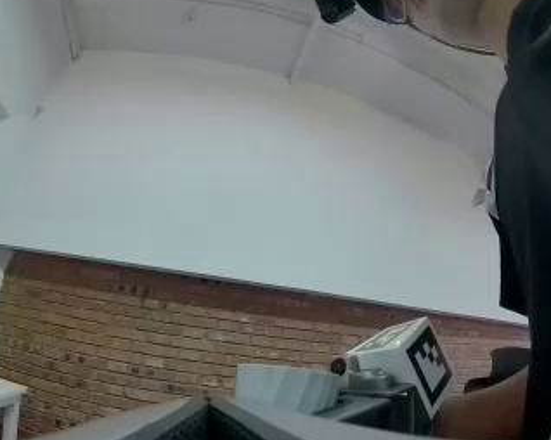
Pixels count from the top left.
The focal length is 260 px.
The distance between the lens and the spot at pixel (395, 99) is 2.4 m.
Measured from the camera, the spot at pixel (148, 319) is 1.2 m away.
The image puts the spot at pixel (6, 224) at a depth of 1.0 m.
